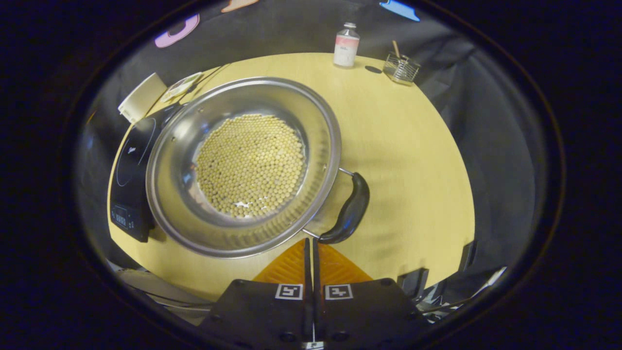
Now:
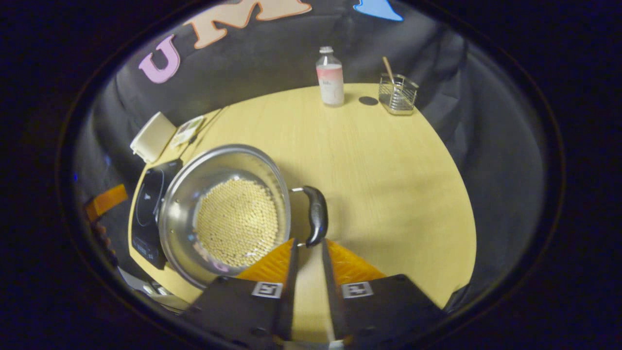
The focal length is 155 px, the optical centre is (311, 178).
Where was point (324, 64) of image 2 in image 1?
[345, 34]
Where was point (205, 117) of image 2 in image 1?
[203, 73]
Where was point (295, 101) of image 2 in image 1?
[304, 61]
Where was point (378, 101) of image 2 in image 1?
[382, 71]
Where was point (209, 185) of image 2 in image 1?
[216, 121]
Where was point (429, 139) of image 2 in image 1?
[426, 107]
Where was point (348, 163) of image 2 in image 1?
[363, 109]
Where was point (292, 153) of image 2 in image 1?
hidden
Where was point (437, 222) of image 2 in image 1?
[440, 167]
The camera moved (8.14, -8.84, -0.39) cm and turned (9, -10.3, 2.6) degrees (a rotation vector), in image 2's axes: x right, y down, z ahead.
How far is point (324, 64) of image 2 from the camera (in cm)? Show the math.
Same point in image 1: (345, 34)
Lens distortion: too large to triangulate
Depth by eye ≈ 26.3 cm
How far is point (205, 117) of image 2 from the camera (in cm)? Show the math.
Same point in image 1: (203, 73)
Lens distortion: too large to triangulate
Depth by eye ≈ 49.2 cm
